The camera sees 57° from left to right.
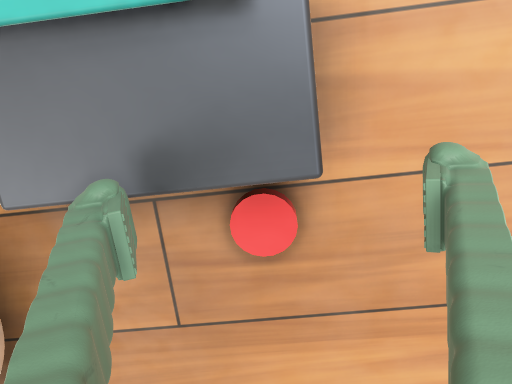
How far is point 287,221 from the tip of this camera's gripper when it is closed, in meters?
0.071

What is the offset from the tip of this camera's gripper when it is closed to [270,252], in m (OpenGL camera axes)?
(0.001, -0.036, -0.076)

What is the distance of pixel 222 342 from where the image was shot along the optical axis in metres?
0.350

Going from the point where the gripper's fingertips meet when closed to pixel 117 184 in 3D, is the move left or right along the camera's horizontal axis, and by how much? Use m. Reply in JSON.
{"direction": "left", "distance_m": 0.075}

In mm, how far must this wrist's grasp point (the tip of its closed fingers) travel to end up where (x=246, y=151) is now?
30

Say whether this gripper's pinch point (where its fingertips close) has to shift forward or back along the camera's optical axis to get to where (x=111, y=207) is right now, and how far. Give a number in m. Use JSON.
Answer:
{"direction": "back", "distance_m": 0.032}

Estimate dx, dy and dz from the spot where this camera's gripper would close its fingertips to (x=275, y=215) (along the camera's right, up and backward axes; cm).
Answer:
(0.3, -1.1, -6.7)

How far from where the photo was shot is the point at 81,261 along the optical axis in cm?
15.8

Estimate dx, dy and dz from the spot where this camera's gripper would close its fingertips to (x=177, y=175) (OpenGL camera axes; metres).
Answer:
(-0.051, 0.012, -0.015)

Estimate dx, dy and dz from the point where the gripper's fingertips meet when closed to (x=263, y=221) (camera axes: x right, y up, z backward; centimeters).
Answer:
(-0.4, -1.5, -6.9)

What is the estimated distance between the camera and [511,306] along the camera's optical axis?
0.104m

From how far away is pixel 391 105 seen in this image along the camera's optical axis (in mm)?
289

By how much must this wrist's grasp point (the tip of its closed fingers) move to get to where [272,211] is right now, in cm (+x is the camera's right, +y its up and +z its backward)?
(0.2, -0.9, -6.6)

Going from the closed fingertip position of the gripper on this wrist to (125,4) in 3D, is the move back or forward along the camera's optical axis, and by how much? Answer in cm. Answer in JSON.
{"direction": "back", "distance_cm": 2.7}

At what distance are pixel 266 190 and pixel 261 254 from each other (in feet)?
0.141

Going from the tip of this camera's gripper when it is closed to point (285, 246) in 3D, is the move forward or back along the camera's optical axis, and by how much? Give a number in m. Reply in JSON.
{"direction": "forward", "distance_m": 0.074}

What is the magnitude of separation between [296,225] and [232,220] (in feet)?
0.136

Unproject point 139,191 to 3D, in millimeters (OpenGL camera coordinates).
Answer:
(-63, 0, -253)

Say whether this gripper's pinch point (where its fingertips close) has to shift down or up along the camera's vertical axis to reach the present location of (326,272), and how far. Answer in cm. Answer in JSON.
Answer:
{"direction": "down", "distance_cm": 5.3}

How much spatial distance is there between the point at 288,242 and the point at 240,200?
1.64 inches
